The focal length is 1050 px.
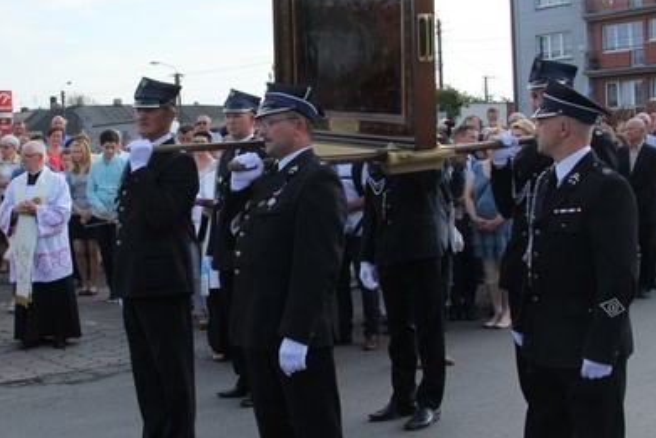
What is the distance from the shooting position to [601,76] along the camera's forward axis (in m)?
58.2

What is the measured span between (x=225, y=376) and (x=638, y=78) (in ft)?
171

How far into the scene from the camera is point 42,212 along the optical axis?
9.83m

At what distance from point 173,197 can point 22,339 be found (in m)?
4.91

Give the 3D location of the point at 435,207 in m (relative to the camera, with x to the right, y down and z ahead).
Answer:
(0.70, -0.08, 6.99)

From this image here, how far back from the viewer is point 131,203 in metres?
5.81

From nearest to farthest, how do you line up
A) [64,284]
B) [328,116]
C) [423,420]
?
[328,116] → [423,420] → [64,284]

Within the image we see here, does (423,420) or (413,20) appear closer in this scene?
(413,20)

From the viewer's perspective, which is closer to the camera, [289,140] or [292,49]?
[289,140]

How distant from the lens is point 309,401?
4680 millimetres

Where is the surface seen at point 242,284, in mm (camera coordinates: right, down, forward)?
(-396, 303, 4858)

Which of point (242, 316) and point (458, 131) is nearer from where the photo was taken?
point (242, 316)

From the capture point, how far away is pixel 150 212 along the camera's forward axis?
5662 mm

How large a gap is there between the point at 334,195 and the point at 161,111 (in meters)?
1.56

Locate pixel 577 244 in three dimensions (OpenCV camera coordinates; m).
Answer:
(1.04, 0.10, 4.50)

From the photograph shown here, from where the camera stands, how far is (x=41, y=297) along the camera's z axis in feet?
32.3

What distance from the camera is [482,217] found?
10809 millimetres

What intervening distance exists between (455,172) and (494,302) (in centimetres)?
146

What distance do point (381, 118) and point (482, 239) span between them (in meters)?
6.03

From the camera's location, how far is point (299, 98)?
15.6 feet

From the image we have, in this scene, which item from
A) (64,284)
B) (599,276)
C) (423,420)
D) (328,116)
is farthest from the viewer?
(64,284)

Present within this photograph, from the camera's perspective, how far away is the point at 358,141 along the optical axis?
521 centimetres

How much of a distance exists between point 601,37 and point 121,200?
55.8 m
